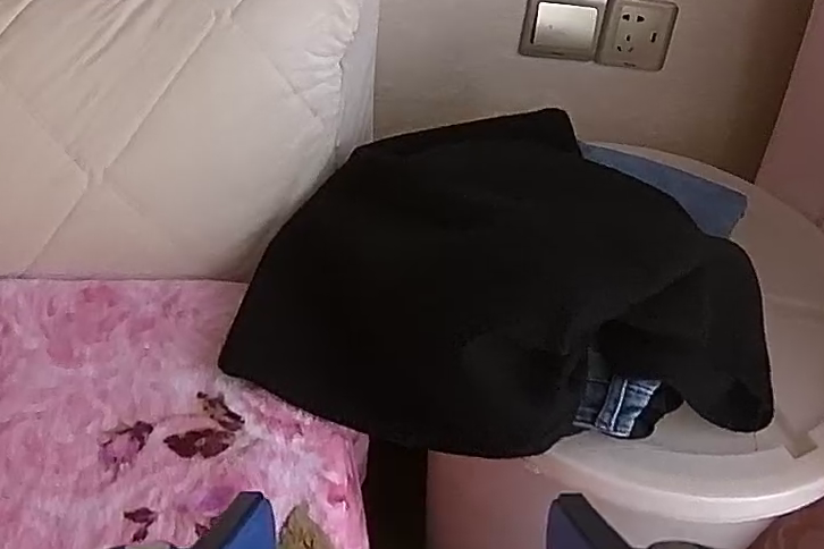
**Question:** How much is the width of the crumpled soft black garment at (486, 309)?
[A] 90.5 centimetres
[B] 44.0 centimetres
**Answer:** [B] 44.0 centimetres

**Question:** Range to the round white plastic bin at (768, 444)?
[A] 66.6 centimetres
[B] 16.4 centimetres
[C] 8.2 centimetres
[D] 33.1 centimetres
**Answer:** [A] 66.6 centimetres

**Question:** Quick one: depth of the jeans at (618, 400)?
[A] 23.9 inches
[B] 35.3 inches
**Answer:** [A] 23.9 inches

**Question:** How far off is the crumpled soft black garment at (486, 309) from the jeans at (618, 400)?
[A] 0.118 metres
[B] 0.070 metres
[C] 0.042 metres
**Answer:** [A] 0.118 metres

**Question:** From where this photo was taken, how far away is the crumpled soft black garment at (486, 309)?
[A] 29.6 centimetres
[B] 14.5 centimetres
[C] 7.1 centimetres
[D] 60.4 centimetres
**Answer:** [D] 60.4 centimetres

